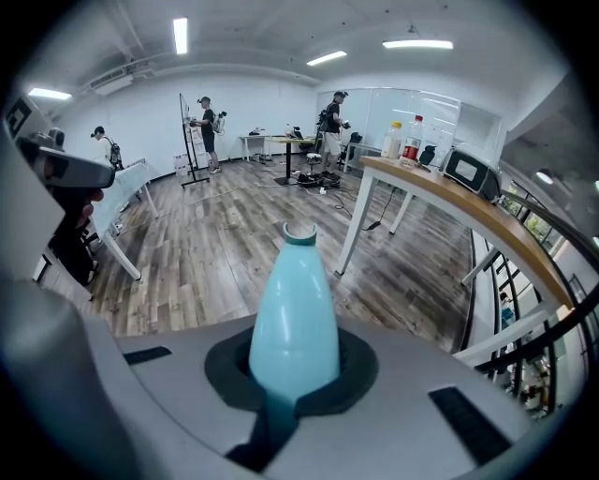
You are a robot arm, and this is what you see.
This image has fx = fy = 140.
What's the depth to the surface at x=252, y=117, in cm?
341 cm
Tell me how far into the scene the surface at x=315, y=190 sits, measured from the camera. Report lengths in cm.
217 cm
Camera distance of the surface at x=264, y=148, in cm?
417 cm
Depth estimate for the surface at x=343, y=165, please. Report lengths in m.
3.74 m
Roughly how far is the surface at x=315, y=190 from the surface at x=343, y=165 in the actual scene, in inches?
92 in
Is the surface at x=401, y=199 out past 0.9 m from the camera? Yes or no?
yes
